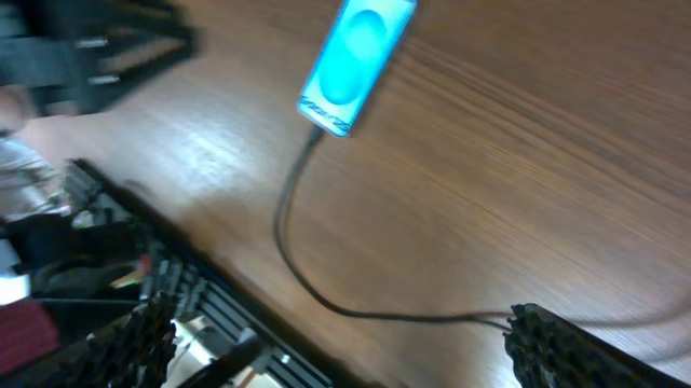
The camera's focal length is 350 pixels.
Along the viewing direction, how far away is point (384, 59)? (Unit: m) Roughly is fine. Somewhere near 0.34 meters.
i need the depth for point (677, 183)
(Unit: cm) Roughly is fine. It's 26 centimeters away.
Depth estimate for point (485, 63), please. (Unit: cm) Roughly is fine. Estimated at 30 centimeters.
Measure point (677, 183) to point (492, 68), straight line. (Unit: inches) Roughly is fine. Best guess: 6 inches.
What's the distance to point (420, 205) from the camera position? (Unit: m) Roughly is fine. Its depth is about 0.35 meters.
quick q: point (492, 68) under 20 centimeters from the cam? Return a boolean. False
